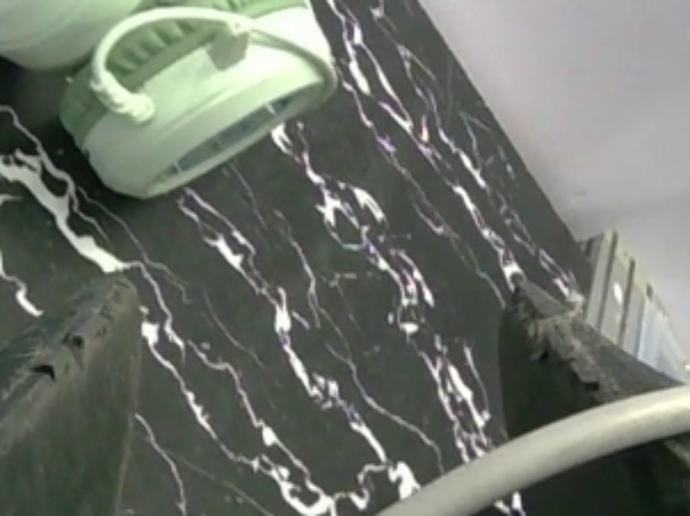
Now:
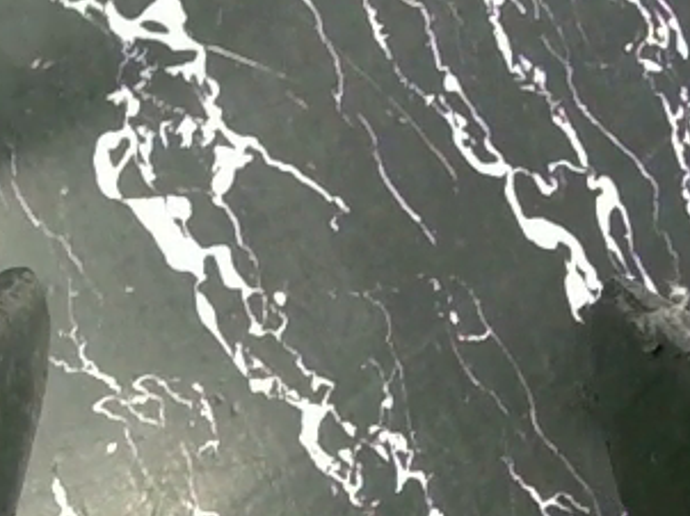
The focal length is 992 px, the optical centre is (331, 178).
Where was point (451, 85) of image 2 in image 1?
[269, 438]
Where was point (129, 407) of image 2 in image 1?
out of view
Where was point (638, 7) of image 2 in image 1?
[389, 272]
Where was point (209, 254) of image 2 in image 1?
out of view
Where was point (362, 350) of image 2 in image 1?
out of view
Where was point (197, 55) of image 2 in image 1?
out of view
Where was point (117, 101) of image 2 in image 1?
out of view
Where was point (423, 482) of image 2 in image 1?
out of view
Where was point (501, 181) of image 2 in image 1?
out of view
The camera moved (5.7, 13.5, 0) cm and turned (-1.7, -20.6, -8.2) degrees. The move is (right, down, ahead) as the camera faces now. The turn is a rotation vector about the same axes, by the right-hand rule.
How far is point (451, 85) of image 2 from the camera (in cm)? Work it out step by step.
Match in image 1: (269, 438)
Lens distortion: small
Corrected for the turn = (269, 438) rotated by (1.7, 20.6, 8.2) degrees = (596, 430)
Parallax in y = 430 − 85 = 345 px
Pixels from centre = 430 − 178 = 252 px
Depth = (focal length × move down − pixels from centre × move ahead) / parallax = (992 × 13.5 − 252 × 0) / 345 = (13392 − 0) / 345 = 13392 / 345 = 38.8 cm
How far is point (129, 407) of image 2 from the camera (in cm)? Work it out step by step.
Match in image 1: out of view, so can't triangulate
Depth by eye ≈ 27.5 cm
